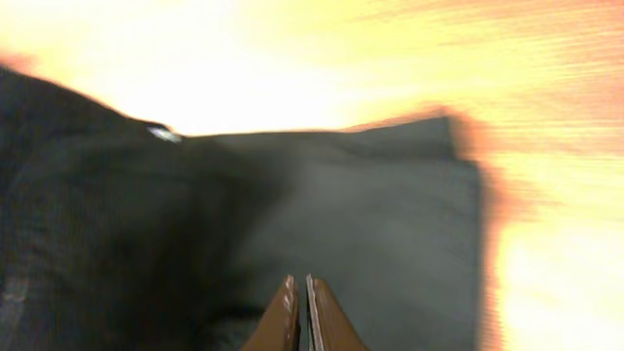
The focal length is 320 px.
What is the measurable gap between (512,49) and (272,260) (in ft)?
0.900

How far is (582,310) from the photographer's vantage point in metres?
0.203

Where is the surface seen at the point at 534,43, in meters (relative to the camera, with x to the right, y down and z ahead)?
(0.176, -0.102, 0.244)

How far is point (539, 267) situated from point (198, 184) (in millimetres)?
311

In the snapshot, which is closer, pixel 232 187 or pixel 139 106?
pixel 232 187

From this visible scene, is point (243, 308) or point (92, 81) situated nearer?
point (243, 308)

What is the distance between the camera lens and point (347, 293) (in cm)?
26.8

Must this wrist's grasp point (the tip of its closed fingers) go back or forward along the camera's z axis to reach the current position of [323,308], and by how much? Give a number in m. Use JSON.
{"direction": "back", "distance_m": 0.024}

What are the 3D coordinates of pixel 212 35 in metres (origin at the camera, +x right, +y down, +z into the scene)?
(-0.124, -0.178, 0.402)

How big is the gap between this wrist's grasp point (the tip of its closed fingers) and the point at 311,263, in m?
0.197

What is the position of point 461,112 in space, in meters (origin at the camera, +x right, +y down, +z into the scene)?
(0.125, -0.051, 0.257)

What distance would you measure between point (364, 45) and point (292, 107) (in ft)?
0.304

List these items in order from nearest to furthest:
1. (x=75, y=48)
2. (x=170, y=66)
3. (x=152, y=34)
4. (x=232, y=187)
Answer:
(x=232, y=187), (x=170, y=66), (x=152, y=34), (x=75, y=48)

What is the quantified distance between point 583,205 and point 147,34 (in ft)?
1.779

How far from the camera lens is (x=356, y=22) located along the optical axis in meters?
0.314

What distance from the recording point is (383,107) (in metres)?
0.286

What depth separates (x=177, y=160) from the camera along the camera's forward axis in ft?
1.149

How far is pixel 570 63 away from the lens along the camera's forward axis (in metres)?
0.231

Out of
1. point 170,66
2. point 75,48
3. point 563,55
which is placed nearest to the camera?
point 563,55

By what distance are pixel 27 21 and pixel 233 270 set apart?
0.650 m

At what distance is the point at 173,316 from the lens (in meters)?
0.301

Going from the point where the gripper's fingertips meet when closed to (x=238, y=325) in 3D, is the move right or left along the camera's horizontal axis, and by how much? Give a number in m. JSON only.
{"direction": "left", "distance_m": 0.067}

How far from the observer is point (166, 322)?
0.296 metres

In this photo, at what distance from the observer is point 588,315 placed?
0.201 meters

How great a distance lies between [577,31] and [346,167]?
0.201m

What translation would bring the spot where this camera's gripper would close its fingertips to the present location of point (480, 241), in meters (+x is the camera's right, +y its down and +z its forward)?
(0.128, 0.015, 0.139)

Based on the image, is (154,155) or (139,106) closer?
(154,155)
